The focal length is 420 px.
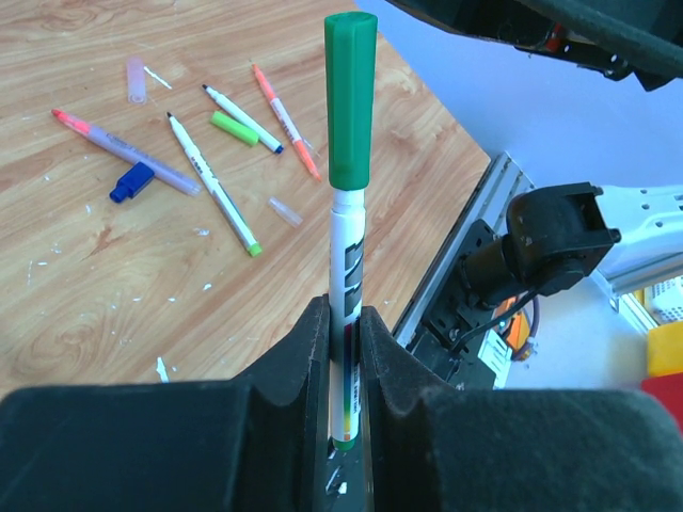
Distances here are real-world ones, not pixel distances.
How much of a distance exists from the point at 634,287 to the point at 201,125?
27.00 inches

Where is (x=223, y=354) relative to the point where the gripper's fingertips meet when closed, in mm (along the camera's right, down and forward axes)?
(-83, 45, 130)

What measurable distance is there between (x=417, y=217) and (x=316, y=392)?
1.283 feet

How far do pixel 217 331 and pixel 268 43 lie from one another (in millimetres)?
326

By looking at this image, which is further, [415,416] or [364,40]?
[364,40]

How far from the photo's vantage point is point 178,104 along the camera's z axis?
0.34 meters

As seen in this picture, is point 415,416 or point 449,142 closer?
point 415,416

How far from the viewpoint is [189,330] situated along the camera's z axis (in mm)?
273

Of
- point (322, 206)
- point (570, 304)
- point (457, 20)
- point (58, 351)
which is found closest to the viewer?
point (457, 20)

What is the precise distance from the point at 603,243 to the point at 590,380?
0.28 meters

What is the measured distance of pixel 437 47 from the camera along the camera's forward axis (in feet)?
2.06

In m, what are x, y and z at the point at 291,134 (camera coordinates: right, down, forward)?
(-0.054, -0.119, 0.397)

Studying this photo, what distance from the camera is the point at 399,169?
1.597 ft

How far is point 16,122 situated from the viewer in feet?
0.87

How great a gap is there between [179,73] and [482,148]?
0.50 meters

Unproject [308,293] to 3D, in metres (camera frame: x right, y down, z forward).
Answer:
(-0.032, 0.028, 0.340)

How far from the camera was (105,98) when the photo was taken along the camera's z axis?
307 millimetres

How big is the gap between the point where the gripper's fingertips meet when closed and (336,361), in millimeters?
20

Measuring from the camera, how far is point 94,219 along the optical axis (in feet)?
0.88

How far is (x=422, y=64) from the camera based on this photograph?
651mm

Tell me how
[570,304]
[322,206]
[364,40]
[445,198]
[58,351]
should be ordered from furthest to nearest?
[570,304], [445,198], [322,206], [58,351], [364,40]

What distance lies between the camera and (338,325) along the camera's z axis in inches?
5.10

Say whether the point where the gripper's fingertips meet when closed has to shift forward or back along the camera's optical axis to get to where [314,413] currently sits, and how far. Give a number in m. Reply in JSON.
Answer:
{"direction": "back", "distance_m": 0.056}

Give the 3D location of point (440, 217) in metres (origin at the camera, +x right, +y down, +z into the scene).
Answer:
(0.109, -0.051, 0.494)

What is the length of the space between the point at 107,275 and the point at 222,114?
0.562 feet

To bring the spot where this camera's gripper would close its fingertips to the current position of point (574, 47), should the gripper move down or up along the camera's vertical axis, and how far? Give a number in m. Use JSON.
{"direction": "up", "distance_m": 0.100}

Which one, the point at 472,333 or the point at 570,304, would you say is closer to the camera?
the point at 472,333
